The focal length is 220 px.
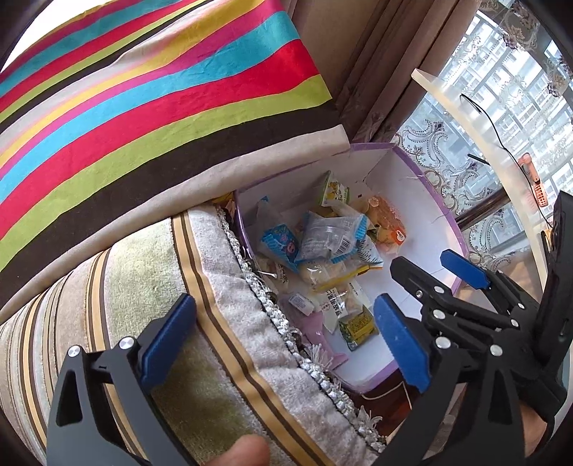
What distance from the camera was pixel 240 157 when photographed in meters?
0.197

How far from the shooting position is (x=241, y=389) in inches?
3.31

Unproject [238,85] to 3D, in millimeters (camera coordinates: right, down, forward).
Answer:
(-65, -206, 247)

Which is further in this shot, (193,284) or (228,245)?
(228,245)

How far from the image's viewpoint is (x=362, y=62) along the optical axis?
0.610 meters

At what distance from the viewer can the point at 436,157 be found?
852 mm

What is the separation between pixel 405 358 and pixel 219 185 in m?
0.181

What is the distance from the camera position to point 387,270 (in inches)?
13.73

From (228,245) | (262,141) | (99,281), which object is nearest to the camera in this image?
(99,281)

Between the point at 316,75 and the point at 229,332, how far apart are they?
12.67 inches

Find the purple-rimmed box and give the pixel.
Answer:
[423, 171]

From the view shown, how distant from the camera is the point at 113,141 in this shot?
6.69 inches

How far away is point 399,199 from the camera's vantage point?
14.69 inches

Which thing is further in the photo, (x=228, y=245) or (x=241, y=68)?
(x=241, y=68)

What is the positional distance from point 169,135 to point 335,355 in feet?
1.060

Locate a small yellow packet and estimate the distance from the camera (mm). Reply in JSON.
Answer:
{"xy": [358, 326], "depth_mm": 271}

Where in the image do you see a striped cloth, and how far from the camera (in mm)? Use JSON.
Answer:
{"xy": [150, 107], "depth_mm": 200}

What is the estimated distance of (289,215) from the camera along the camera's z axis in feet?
1.128

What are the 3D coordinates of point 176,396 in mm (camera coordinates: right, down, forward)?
(-50, 73, 70)

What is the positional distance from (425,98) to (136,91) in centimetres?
108.0
